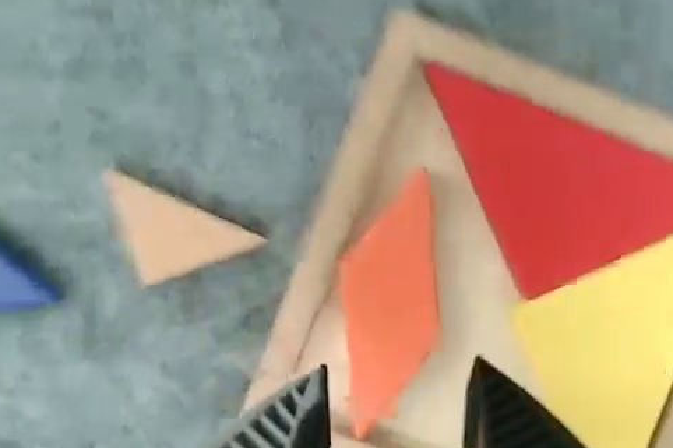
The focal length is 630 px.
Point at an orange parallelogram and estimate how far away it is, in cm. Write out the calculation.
Location: (387, 300)
Edges: (340, 307), (438, 302)
Span in the image = √((438 − 340)² + (307 − 302)²) = 98 px
Actual span ≈ 2.7 cm
Depth = focal length × actual span / span in the image = 630 × 2.7 / 98 = 17.4 cm
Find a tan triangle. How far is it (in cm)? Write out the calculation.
Location: (168, 229)
Edges: (150, 283), (186, 202)
Span in the image = √((186 − 150)² + (283 − 202)²) = 89 px
Actual span ≈ 2.4 cm
Depth = focal length × actual span / span in the image = 630 × 2.4 / 89 = 17.0 cm
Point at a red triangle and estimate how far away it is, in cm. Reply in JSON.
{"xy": [566, 182], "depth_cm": 17.5}
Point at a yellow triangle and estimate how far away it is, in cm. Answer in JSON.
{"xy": [635, 341], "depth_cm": 17.9}
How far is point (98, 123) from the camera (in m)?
0.175
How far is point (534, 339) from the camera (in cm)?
17.9
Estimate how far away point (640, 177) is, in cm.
17.6
